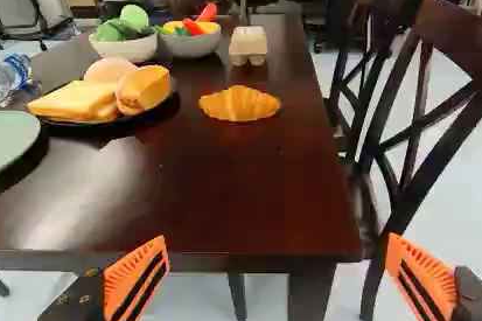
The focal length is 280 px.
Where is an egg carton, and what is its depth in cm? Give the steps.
Position in the image: (249, 44)
Endpoints: (229, 46), (267, 46)
Apparent size = 267 - 229 = 38 px
Actual size ≈ 9.5 cm
Distance from the camera = focal length * actual size / apparent size = 280 * 9.5 / 38 = 70.0 cm
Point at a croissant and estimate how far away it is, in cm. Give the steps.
Position in the image: (241, 105)
Endpoints: (198, 103), (280, 103)
Apparent size = 280 - 198 = 82 px
Actual size ≈ 14.8 cm
Distance from the camera = focal length * actual size / apparent size = 280 * 14.8 / 82 = 50.5 cm
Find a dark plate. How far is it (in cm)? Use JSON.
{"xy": [145, 113], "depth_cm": 50.7}
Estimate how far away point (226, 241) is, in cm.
29.7
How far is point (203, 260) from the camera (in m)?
0.289
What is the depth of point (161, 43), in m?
0.762
